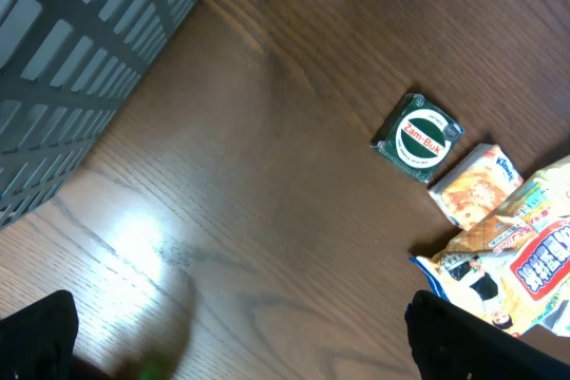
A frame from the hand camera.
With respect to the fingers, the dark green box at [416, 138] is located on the right.
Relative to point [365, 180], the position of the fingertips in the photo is lower.
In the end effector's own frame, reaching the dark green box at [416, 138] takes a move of 6.7 inches right, 1.1 inches down and 9.7 inches forward.
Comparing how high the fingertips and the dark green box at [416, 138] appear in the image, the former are lower.
